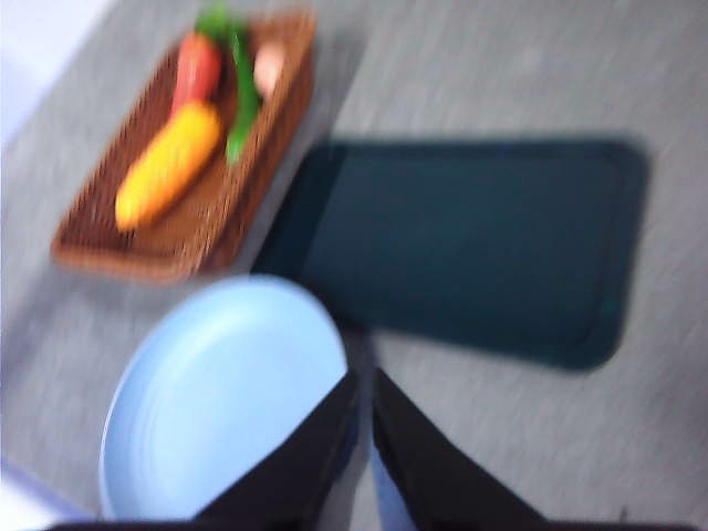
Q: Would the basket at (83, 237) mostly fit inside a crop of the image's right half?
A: no
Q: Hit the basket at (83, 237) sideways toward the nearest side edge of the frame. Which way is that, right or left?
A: left
